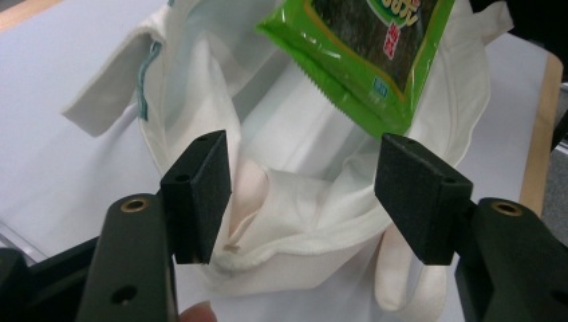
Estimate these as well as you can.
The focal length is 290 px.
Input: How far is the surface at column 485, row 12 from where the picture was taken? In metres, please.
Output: Roughly 0.243 metres from the viewpoint.
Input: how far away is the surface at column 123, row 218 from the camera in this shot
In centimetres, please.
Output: I'd say 6.9 centimetres.
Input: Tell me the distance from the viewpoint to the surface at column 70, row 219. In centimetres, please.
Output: About 20.8 centimetres.
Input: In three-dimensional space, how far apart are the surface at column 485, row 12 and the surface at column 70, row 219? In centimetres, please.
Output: Around 36.6 centimetres, point to point.
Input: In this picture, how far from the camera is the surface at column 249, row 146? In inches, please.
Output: I'd say 9.9 inches.
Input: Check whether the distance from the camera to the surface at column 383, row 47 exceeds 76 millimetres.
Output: Yes.
